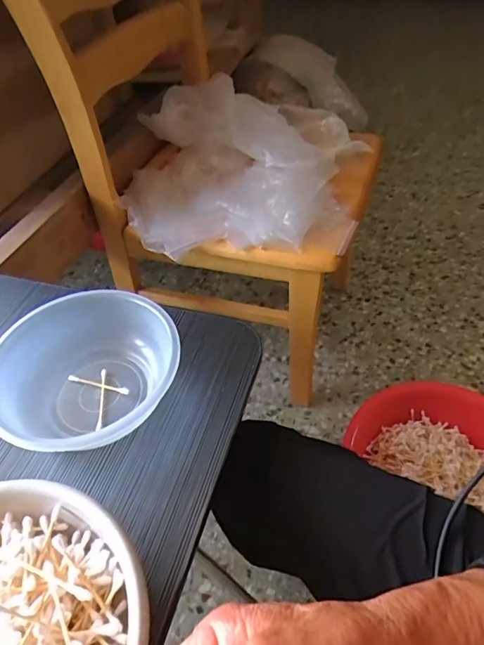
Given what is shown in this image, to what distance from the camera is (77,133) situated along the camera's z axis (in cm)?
65.1

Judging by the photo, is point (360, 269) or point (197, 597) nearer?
point (197, 597)

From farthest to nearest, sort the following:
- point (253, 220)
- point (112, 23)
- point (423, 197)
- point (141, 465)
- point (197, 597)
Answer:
point (423, 197) > point (112, 23) > point (197, 597) > point (253, 220) > point (141, 465)

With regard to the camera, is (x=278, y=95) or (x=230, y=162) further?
(x=278, y=95)

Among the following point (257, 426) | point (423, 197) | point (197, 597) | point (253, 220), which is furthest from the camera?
point (423, 197)

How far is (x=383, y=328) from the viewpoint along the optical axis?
1.122m

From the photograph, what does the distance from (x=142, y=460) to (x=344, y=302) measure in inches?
35.32

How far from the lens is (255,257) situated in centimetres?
69.6

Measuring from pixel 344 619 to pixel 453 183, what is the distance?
5.334 ft

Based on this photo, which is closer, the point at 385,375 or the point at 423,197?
the point at 385,375

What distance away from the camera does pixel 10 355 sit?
413 mm

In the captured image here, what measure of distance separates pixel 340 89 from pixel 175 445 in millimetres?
1260

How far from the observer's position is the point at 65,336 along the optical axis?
457 mm

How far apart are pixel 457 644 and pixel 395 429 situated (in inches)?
27.18

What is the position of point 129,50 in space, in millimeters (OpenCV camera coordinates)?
(-228, -548, 912)

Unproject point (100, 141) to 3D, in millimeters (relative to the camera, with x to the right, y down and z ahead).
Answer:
(-205, -263, 656)

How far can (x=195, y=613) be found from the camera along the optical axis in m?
0.746

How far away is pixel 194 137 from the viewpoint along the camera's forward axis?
833mm

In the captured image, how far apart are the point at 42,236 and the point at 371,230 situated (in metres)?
0.998

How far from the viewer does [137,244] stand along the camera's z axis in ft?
2.519

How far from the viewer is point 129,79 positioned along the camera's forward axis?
95.5 centimetres

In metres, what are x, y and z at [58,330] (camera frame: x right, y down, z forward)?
(-0.184, 0.008, 0.453)

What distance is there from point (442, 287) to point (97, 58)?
0.980m
